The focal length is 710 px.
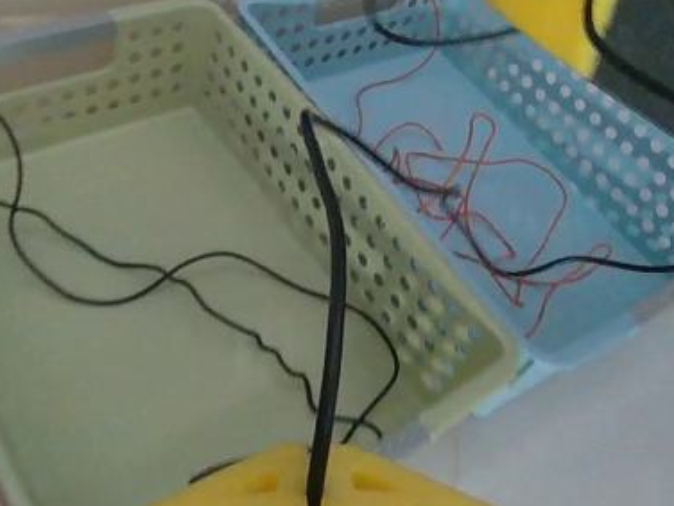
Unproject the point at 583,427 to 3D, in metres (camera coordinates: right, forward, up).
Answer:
(0.136, 0.401, -0.097)

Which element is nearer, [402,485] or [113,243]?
[402,485]

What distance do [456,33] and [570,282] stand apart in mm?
223

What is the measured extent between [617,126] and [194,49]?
0.282m

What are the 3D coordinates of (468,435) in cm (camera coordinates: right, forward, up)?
(7.0, 38.2, -9.6)

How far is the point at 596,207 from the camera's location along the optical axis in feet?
1.653

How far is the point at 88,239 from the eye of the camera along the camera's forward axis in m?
0.394

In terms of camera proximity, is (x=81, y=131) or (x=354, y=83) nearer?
(x=81, y=131)

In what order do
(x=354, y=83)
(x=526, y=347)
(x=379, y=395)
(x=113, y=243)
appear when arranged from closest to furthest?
(x=526, y=347) → (x=379, y=395) → (x=113, y=243) → (x=354, y=83)

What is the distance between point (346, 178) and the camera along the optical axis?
1.227 feet

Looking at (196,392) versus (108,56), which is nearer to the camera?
(196,392)

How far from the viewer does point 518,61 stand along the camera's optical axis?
518 millimetres

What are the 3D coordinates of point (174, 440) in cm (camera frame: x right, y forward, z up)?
(-7.8, 34.0, -9.0)

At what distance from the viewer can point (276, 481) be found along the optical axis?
8.3 centimetres

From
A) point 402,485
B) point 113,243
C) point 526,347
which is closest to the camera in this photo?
point 402,485

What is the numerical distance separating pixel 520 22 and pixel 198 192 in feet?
0.965

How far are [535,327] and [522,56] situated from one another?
0.680ft

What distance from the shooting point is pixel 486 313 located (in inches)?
12.93

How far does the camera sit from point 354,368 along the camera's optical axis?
0.383 m

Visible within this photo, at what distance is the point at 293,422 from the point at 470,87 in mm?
320

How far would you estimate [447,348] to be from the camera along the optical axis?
0.352m

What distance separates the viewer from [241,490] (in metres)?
0.079

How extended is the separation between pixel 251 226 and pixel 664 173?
0.871ft
